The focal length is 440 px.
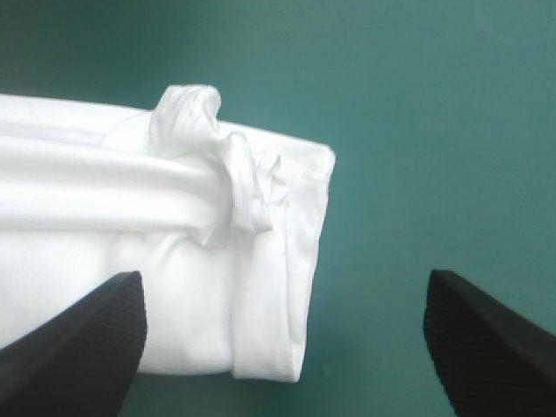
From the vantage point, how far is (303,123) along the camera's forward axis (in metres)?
0.283

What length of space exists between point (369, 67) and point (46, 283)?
238 mm

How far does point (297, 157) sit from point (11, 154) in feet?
0.529

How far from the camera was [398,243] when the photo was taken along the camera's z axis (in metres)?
0.266

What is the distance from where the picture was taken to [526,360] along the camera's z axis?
0.078 m

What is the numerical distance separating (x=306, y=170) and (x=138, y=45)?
0.477 feet

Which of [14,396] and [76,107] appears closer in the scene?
[14,396]

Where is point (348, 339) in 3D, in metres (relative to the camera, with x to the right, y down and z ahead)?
(0.040, 0.075, 0.254)

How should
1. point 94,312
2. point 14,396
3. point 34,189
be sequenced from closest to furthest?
point 14,396 < point 94,312 < point 34,189

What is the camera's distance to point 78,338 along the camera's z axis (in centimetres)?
8.8

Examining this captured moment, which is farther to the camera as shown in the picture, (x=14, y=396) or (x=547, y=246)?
(x=547, y=246)

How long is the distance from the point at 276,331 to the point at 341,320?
50 mm

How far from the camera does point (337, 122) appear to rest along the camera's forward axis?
284mm

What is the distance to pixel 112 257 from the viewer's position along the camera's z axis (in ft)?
0.797

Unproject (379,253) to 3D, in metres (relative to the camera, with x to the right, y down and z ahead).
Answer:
(0.061, 0.027, 0.265)

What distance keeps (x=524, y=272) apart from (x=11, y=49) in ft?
1.167

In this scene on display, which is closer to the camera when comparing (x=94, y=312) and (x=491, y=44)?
(x=94, y=312)

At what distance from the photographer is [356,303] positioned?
258 mm

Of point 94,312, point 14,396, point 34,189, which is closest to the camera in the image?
point 14,396

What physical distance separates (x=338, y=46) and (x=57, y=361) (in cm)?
27.2

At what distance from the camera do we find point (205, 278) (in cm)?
24.1

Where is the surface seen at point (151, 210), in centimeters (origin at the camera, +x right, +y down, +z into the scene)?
(-7.1, 0.1, 24.8)

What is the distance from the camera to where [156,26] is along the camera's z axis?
296 millimetres
